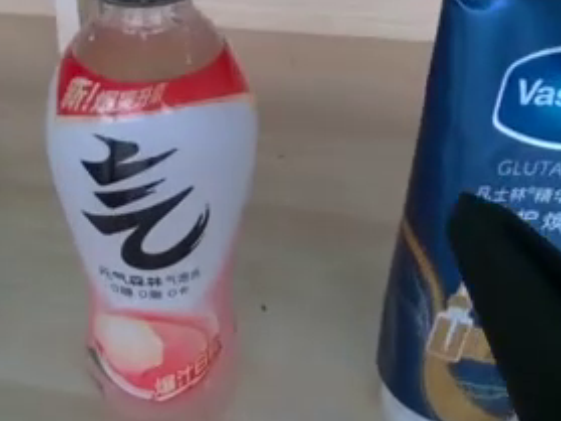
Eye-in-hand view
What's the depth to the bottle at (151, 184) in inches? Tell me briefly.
Depth: 6.4 inches.
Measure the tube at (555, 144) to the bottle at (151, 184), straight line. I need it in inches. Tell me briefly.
About 3.9 inches, straight-line.
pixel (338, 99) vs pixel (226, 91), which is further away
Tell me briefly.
Pixel (338, 99), by depth.
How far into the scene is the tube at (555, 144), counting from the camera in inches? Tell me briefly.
Looks like 6.9 inches.
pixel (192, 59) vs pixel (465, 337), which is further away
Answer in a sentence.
It would be pixel (465, 337).
